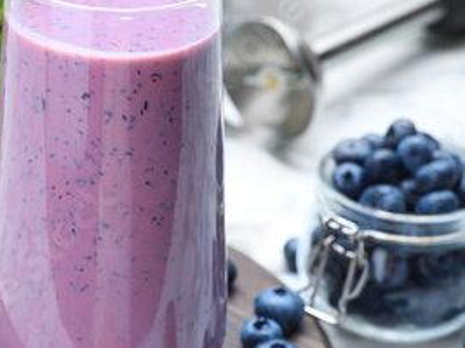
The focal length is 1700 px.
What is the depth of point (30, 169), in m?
0.533
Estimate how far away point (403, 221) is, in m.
0.606
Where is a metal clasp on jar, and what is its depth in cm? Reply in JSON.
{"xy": [342, 249], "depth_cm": 62.0}
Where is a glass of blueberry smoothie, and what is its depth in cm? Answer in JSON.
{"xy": [108, 180], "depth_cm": 52.4}
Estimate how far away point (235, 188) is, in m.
0.717
